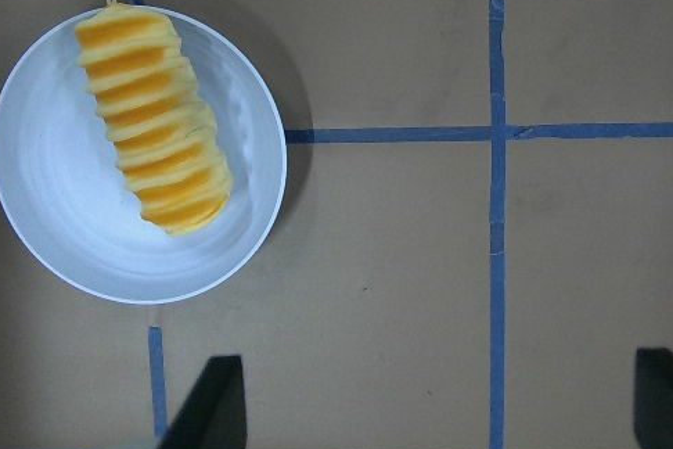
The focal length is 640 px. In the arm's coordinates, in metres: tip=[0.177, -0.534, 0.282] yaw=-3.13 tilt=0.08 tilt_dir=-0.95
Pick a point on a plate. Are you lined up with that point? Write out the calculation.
Plate: pixel (69, 207)
Spot straight below the gripper: (425, 197)
Error right in the image ≈ -0.250 m
Error up in the image ≈ -0.001 m
Image right, in the arm's axes = (cos(yaw), sin(yaw)) = (cos(-3.13), sin(-3.13)) = (-1.000, -0.012)
Image up, in the arm's axes = (-sin(yaw), cos(yaw)) = (0.012, -1.000)
Move = error right × image right + error up × image up = -0.250 × (-1.000, -0.012) + (-0.001) × (0.012, -1.000) = (0.250, 0.004) m
New position = tip + move = (0.177, -0.534) + (0.250, 0.004) = (0.427, -0.530) m
Length of the move = √(0.250² + 0.004²) = 0.250 m
Lined up (within 0.02 m)? 0.250 ≥ 0.02, so no
